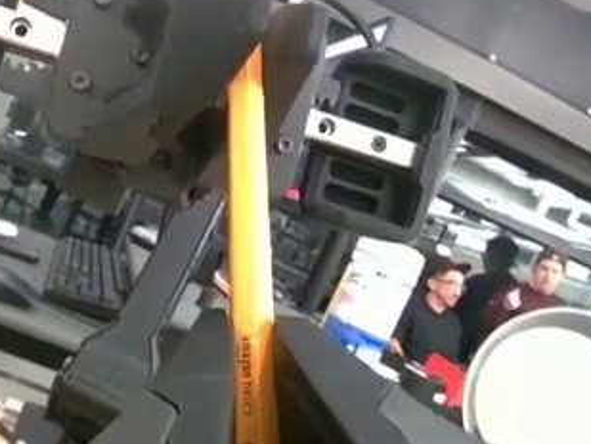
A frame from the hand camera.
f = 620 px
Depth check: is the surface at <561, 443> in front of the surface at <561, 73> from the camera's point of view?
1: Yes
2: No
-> 1
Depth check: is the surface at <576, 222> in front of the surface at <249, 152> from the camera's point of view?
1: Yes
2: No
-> 2
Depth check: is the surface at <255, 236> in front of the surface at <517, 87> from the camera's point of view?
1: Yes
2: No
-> 1
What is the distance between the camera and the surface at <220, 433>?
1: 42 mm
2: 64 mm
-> 2
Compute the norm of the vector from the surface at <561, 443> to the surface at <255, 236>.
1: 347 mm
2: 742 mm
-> 1
